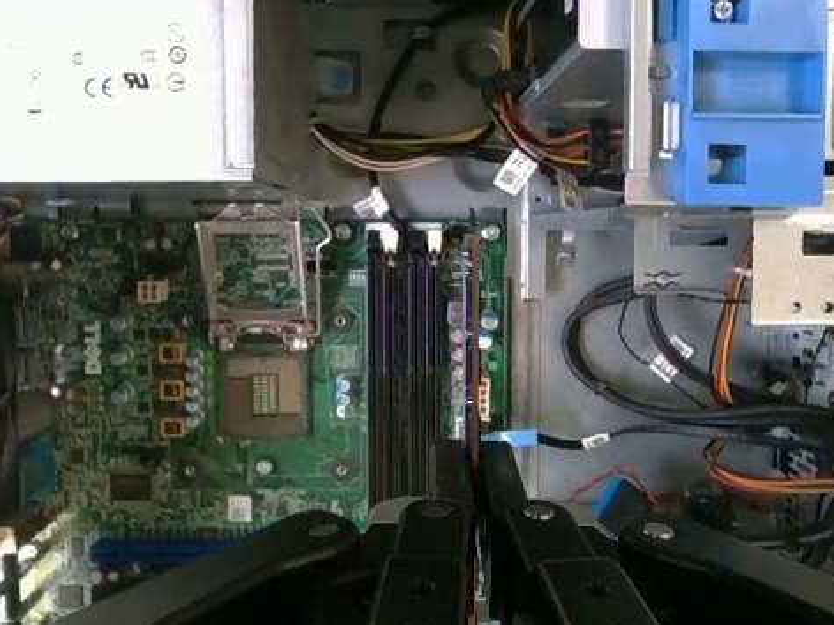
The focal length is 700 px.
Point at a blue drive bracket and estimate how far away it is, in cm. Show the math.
Position in the image: (743, 0)
Edges: (660, 53), (826, 56)
Apparent size = √((826 - 660)² + (56 - 53)²) = 166 px
Actual size ≈ 4.4 cm
Depth = focal length · actual size / apparent size = 700 · 4.4 / 166 = 18.6 cm
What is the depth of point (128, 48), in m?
0.194
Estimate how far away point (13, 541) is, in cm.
32.3
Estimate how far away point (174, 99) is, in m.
0.195
